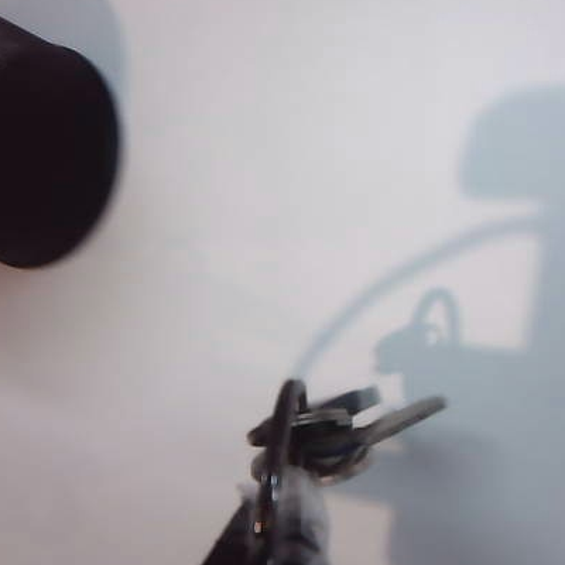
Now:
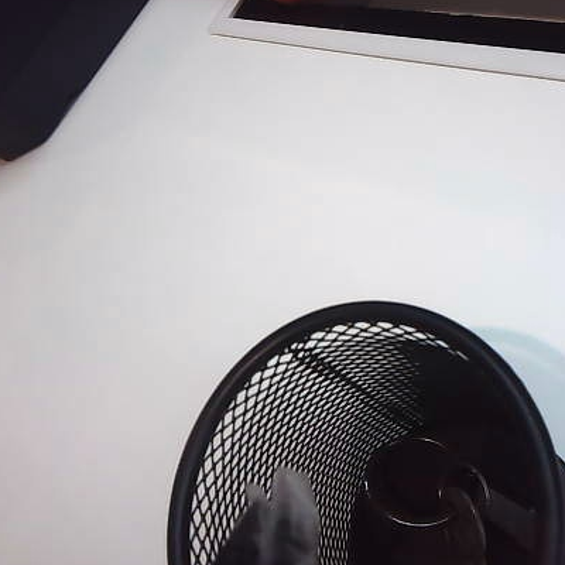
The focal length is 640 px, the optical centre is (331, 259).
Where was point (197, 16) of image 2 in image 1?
out of view
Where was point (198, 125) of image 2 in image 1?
out of view
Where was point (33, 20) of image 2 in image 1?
out of view
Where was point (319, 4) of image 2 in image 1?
out of view
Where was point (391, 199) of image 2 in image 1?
out of view
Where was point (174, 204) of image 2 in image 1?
out of view
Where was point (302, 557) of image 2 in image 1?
on the gripper
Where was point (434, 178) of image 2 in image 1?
out of view
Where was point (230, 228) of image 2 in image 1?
out of view
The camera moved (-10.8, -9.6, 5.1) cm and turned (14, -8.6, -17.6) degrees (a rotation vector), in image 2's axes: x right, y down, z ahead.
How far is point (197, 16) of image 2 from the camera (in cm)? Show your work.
Same point in image 1: out of view, so can't triangulate
Depth ≈ 44.9 cm
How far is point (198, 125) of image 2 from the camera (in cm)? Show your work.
Same point in image 1: out of view, so can't triangulate
Depth ≈ 39.2 cm
